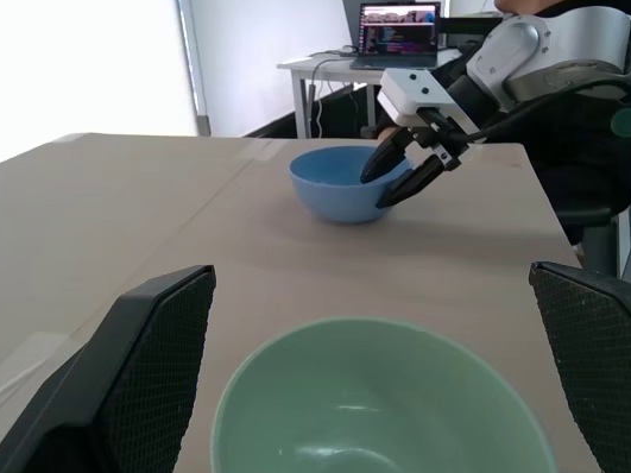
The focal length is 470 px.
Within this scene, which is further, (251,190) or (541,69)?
(251,190)

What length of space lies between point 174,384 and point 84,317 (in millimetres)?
353

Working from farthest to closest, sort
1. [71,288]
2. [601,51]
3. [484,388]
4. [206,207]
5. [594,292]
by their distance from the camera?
1. [206,207]
2. [71,288]
3. [601,51]
4. [484,388]
5. [594,292]

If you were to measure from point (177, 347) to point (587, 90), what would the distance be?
1.282ft

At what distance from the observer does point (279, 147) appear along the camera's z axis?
0.745m

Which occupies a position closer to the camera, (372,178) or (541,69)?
(541,69)

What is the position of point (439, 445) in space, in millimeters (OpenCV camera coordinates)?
(60, 102, 225)

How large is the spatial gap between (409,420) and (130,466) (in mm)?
199

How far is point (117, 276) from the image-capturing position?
441 millimetres

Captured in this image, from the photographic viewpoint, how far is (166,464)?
74mm

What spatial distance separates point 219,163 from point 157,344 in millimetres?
652

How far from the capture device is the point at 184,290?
0.281ft

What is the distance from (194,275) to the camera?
94mm

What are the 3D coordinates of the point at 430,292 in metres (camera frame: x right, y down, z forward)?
(0.093, 0.046, 0.375)

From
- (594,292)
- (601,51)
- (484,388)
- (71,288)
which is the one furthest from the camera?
(71,288)

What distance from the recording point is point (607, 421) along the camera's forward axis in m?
0.074

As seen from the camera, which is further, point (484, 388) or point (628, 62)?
point (628, 62)

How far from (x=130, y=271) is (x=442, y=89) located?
32.8 centimetres

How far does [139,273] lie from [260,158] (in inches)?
12.42

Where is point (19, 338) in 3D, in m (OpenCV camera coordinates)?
(-0.233, 0.080, 0.371)

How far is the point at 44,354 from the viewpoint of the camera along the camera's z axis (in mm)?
351

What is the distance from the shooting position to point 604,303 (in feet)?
0.243

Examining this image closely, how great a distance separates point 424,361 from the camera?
232 millimetres
